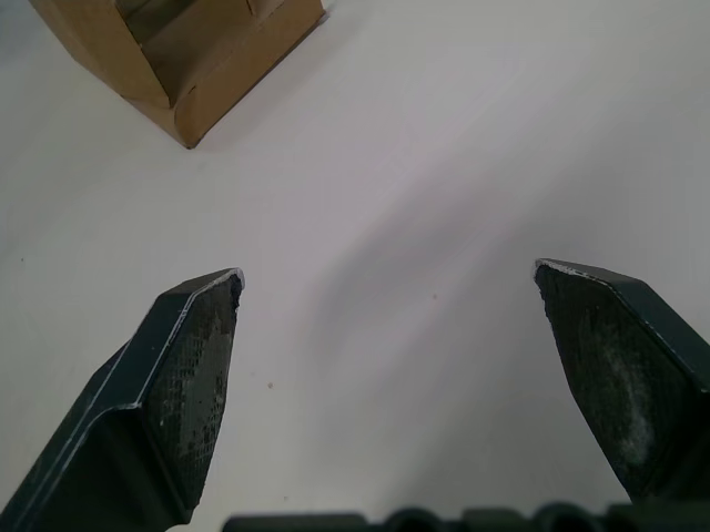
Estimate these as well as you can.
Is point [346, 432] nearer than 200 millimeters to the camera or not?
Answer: Yes.
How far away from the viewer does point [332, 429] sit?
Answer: 12.9 centimeters.
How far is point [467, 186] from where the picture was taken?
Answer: 15.7 centimeters.
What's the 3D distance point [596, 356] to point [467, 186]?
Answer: 9.0 centimeters.
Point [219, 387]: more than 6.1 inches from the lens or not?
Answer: No.
